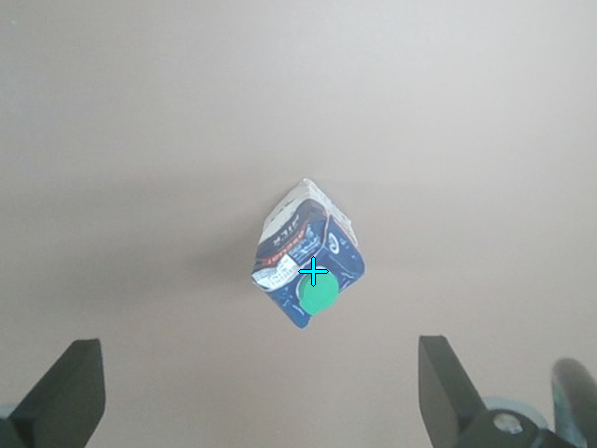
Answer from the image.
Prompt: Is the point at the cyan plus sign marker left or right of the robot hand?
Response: right

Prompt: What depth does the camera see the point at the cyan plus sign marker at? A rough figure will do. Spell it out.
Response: seventeen inches

